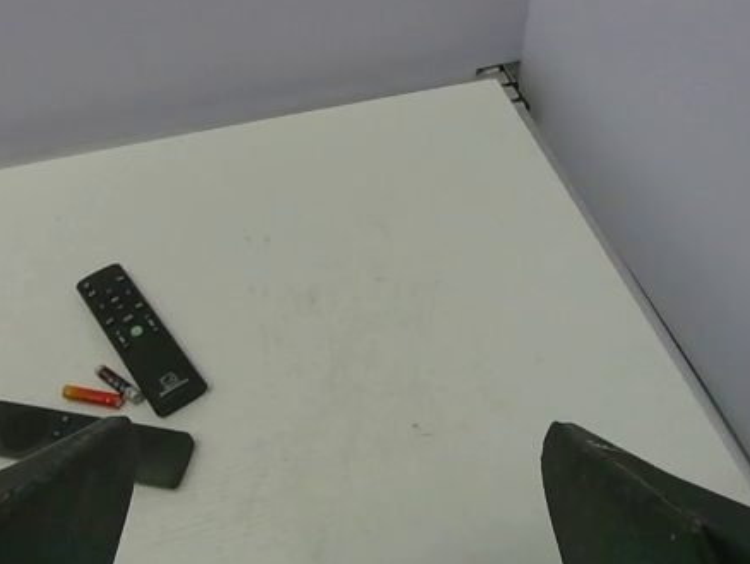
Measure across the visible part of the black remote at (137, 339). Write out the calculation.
Actual span: about 3.7 cm
Edges: (118, 353), (162, 323)
Span in the image = sqrt((162 - 118)^2 + (353 - 323)^2) = 53 px
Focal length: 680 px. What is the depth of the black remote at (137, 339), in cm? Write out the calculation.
Distance from the camera = focal length * actual span / span in the image = 680 * 3.7 / 53 = 47.5 cm
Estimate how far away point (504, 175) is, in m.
0.58
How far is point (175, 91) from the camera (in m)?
0.67
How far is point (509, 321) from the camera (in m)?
0.48
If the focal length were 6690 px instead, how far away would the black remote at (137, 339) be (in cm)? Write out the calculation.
Distance from the camera = focal length * actual span / span in the image = 6690 * 3.7 / 53 = 467.0 cm
